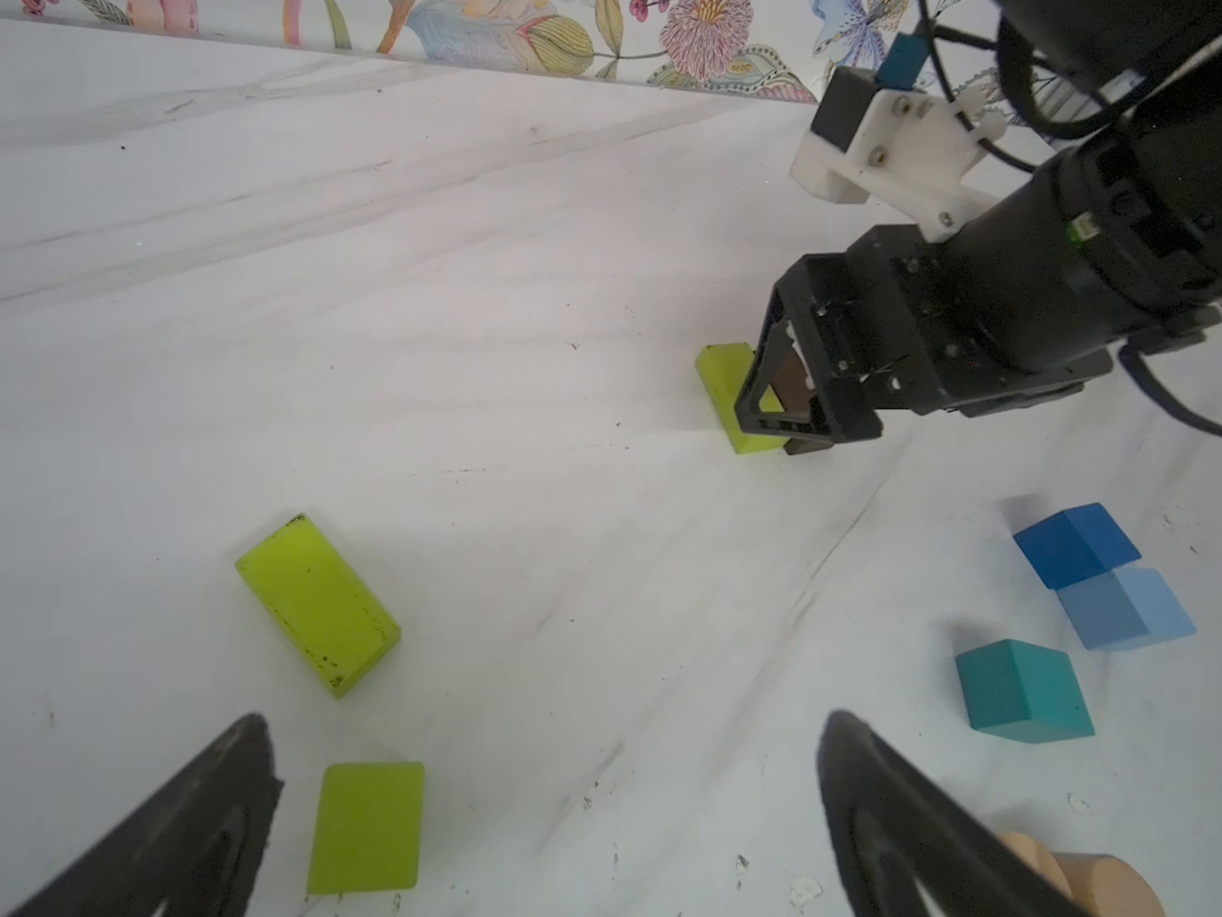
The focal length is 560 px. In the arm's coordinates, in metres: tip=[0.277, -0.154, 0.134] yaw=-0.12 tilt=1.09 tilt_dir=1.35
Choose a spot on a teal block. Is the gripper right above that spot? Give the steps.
Teal block: at (1022, 689)
Going straight down, the gripper lands at: (472, 803)
Error right in the picture ≈ 0.219 m
Error up in the picture ≈ 0.036 m
Picture right, in the arm's axes = (cos(yaw), sin(yaw)) = (cos(-0.12), sin(-0.12)) = (0.993, -0.120)
Picture up, in the arm's axes = (-sin(yaw), cos(yaw)) = (0.120, 0.993)
Move = error right × picture right + error up × picture up = 0.219 × (0.993, -0.120) + 0.036 × (0.120, 0.993) = (0.222, 0.009) m
Target = tip + move = (0.277, -0.154) + (0.222, 0.009) = (0.499, -0.145) m
Length of the move = √(0.222² + 0.009²) = 0.222 m
Lined up (within 0.02 m)? 0.222 ≥ 0.02, so no
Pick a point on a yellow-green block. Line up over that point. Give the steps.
Yellow-green block: at (299, 576)
Going straight down, the gripper lands at: (472, 803)
Error right in the picture ≈ -0.072 m
Error up in the picture ≈ 0.067 m
Picture right, in the arm's axes = (cos(yaw), sin(yaw)) = (cos(-0.12), sin(-0.12)) = (0.993, -0.120)
Picture up, in the arm's axes = (-sin(yaw), cos(yaw)) = (0.120, 0.993)
Move = error right × picture right + error up × picture up = -0.072 × (0.993, -0.120) + 0.067 × (0.120, 0.993) = (-0.063, 0.075) m
Target = tip + move = (0.277, -0.154) + (-0.063, 0.075) = (0.214, -0.079) m
Length of the move = √((-0.063)² + 0.075²) = 0.098 m
Lined up before moving (within 0.02 m)? 0.098 ≥ 0.02, so no
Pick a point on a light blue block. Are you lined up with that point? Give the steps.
Light blue block: at (1121, 607)
Going straight down, the gripper lands at: (472, 803)
Error right in the picture ≈ 0.302 m
Error up in the picture ≈ 0.073 m
Picture right, in the arm's axes = (cos(yaw), sin(yaw)) = (cos(-0.12), sin(-0.12)) = (0.993, -0.120)
Picture up, in the arm's axes = (-sin(yaw), cos(yaw)) = (0.120, 0.993)
Move = error right × picture right + error up × picture up = 0.302 × (0.993, -0.120) + 0.073 × (0.120, 0.993) = (0.309, 0.036) m
Target = tip + move = (0.277, -0.154) + (0.309, 0.036) = (0.586, -0.118) m
Length of the move = √(0.309² + 0.036²) = 0.311 m
Lined up (within 0.02 m)? 0.311 ≥ 0.02, so no
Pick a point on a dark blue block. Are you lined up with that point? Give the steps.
Dark blue block: at (1077, 544)
Going straight down, the gripper lands at: (472, 803)
Error right in the picture ≈ 0.294 m
Error up in the picture ≈ 0.102 m
Picture right, in the arm's axes = (cos(yaw), sin(yaw)) = (cos(-0.12), sin(-0.12)) = (0.993, -0.120)
Picture up, in the arm's axes = (-sin(yaw), cos(yaw)) = (0.120, 0.993)
Move = error right × picture right + error up × picture up = 0.294 × (0.993, -0.120) + 0.102 × (0.120, 0.993) = (0.304, 0.066) m
Target = tip + move = (0.277, -0.154) + (0.304, 0.066) = (0.581, -0.088) m
Length of the move = √(0.304² + 0.066²) = 0.311 m
Lined up (within 0.02 m)? 0.311 ≥ 0.02, so no
